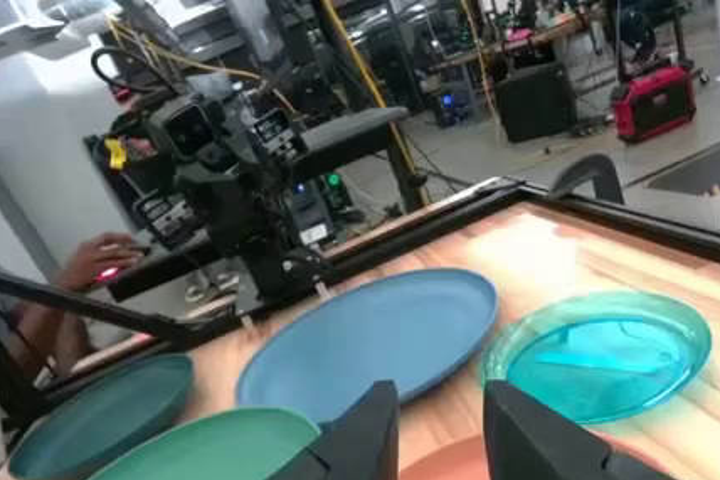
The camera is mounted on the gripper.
In the wrist camera view, aligning the jaws with the teal plate at (x=192, y=470) takes a move of 17.1 cm to the left and 21.3 cm down.
Compared with the jaws, the blue plate at (x=397, y=330) is off to the left.
The straight-line distance between the gripper tips and the translucent cyan plate at (x=608, y=351) is 32.0 cm.
Looking down the gripper's axis, the fingertips are behind the blue plate at (x=397, y=330) by 39.9 cm.
